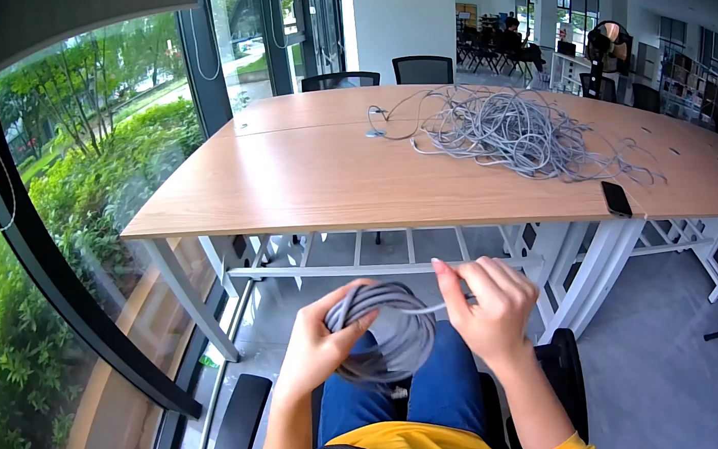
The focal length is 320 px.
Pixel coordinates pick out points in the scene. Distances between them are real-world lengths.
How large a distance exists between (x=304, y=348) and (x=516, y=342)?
0.624 ft

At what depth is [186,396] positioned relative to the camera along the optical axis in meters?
0.972

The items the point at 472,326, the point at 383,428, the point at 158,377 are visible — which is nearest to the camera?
the point at 472,326

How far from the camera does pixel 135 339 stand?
1038mm

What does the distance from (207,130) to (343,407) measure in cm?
139.0

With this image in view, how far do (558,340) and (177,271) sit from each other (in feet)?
3.531

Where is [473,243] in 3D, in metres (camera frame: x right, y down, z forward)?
(0.753, 0.122, 1.978)

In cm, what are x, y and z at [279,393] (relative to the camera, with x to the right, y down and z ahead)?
(-7.7, 15.9, 26.1)

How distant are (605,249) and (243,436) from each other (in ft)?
3.304

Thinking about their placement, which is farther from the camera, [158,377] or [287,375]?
[158,377]

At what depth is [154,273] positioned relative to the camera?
4.356 feet

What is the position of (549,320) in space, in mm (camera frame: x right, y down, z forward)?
(733, 368, 1011)

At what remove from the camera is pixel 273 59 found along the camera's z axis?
7.480ft

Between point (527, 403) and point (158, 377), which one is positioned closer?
point (527, 403)

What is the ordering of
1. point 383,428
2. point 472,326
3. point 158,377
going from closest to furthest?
point 472,326 → point 383,428 → point 158,377

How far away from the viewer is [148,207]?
0.774m

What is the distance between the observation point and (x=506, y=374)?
0.253 meters

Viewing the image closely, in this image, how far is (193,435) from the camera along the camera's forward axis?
942 mm

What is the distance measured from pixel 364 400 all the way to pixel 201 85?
1448 mm

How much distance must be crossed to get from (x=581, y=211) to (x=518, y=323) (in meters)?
0.553

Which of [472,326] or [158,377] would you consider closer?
[472,326]

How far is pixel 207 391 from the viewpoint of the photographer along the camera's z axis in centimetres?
104.6

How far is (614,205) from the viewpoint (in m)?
0.569
